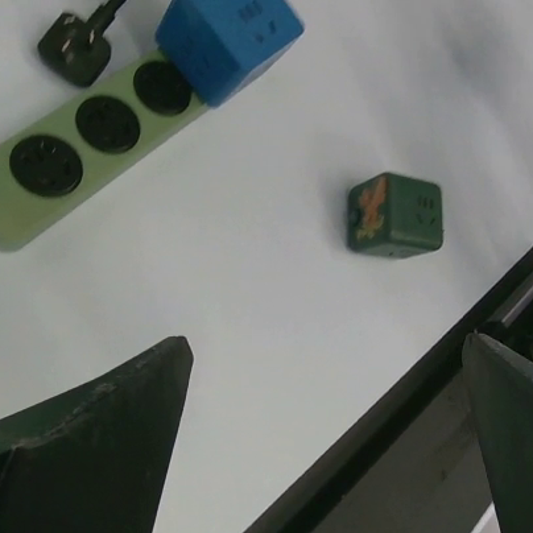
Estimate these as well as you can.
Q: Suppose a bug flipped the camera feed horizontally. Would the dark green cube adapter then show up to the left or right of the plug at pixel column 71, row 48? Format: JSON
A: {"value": "left"}
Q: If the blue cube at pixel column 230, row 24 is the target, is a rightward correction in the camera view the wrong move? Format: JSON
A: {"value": "yes"}
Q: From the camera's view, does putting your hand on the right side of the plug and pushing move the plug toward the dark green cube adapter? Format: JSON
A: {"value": "no"}
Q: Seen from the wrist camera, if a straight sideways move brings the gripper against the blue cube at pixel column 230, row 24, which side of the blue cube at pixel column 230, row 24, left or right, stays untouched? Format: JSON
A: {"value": "left"}
